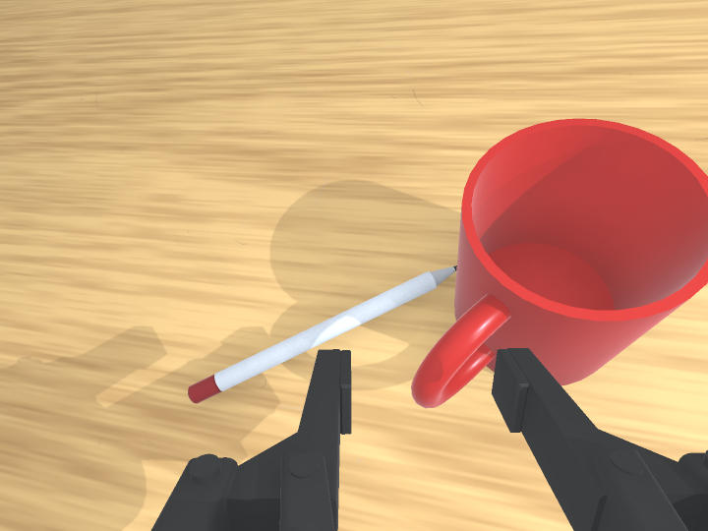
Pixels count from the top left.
direct distance pixel (233, 415)–the pen at (317, 334): 5.3 centimetres
depth to the mug at (569, 248): 20.0 centimetres
estimated depth of the pen at (317, 334): 20.0 centimetres
